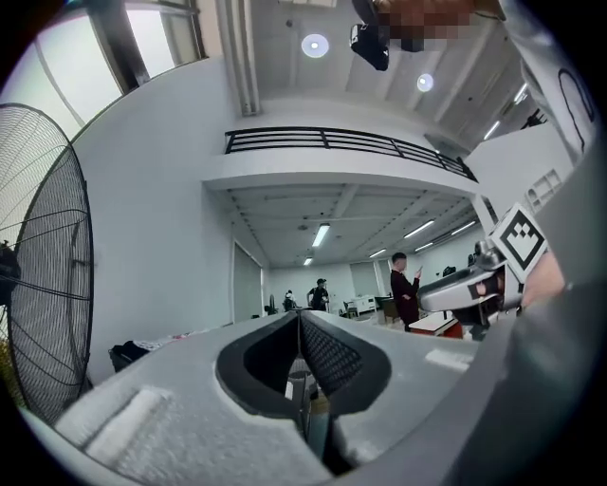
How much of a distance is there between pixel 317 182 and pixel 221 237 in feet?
5.071

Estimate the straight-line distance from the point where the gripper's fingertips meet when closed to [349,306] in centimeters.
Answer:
637.4

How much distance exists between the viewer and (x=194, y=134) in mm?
1141

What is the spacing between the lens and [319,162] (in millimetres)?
1592

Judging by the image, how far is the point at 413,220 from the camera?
3.547 m

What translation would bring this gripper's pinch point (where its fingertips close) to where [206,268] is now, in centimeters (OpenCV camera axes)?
(-109.4, 25.4, 136.9)

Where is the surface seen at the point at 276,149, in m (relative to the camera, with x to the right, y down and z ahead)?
(-0.305, -1.184, 1.650)

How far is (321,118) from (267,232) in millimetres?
2878

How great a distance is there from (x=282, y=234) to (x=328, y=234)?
1.259m

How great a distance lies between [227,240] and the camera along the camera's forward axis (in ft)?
7.073

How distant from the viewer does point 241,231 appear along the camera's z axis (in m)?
2.877

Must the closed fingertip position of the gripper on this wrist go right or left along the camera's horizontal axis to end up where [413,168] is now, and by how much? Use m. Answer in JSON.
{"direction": "right", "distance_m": 1.738}

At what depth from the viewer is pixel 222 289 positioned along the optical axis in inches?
71.89

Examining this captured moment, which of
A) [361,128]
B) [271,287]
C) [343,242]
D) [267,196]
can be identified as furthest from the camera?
[271,287]

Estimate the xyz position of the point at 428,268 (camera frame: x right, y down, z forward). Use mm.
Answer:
(5886, 1223, 5282)

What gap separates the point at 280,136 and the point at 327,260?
4598 mm

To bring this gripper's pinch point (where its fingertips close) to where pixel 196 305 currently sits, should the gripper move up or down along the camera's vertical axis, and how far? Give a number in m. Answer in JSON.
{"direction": "down", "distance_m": 0.584}

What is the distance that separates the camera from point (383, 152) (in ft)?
7.041

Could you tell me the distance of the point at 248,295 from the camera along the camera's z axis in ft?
11.229

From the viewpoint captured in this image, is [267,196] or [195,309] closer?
[195,309]

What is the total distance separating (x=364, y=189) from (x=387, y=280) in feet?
16.693

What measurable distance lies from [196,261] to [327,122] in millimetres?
3396

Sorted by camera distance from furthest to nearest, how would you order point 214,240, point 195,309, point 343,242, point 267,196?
point 343,242, point 267,196, point 214,240, point 195,309

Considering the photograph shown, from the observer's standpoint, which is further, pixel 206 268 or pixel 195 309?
pixel 206 268

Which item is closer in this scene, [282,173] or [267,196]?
[282,173]

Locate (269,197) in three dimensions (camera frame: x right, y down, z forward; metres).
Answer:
(-0.497, -0.714, 2.262)

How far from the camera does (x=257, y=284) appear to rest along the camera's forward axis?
4.528 m
